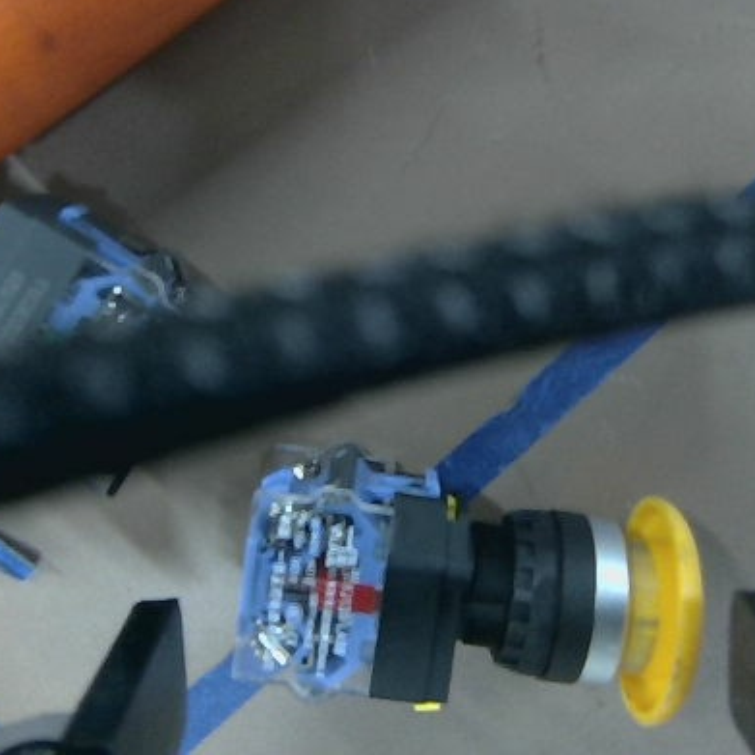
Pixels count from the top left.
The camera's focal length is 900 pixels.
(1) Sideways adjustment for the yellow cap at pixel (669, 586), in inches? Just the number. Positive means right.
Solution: +1.4
